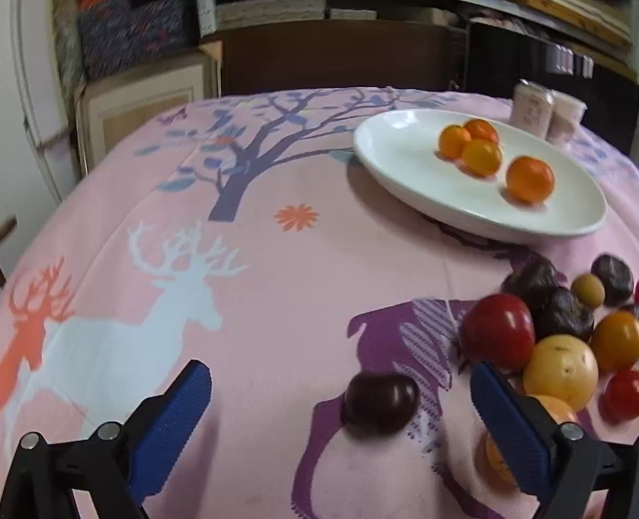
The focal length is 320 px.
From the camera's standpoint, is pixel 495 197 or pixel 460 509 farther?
pixel 495 197

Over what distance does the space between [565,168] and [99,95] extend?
141.9cm

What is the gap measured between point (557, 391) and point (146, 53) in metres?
1.474

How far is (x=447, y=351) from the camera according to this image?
15.6 centimetres

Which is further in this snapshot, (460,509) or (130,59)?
(130,59)

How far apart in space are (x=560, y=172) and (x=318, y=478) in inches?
14.50

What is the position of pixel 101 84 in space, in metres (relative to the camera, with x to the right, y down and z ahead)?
(-0.879, -0.705, 0.931)

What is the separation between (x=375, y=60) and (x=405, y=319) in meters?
1.088

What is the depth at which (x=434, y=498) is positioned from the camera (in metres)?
0.101

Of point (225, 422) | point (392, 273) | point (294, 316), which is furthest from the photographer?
point (392, 273)

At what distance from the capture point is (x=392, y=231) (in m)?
0.229

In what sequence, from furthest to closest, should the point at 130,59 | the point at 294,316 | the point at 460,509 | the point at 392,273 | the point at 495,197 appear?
the point at 130,59
the point at 495,197
the point at 392,273
the point at 294,316
the point at 460,509

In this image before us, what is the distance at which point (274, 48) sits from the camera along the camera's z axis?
3.076 ft

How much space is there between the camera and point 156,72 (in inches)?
36.34

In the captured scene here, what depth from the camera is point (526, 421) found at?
0.220 ft

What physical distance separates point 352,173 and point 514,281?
18.2 centimetres

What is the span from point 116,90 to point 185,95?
311 millimetres

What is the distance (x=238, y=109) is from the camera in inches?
18.46

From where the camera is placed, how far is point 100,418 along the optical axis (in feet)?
0.404

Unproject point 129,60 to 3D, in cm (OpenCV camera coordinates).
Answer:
(-79.0, -81.8, 96.9)

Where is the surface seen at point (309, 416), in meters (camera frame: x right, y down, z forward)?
(-0.005, 0.071, 0.135)

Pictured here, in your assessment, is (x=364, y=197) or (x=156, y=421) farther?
(x=364, y=197)

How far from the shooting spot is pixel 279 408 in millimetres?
138
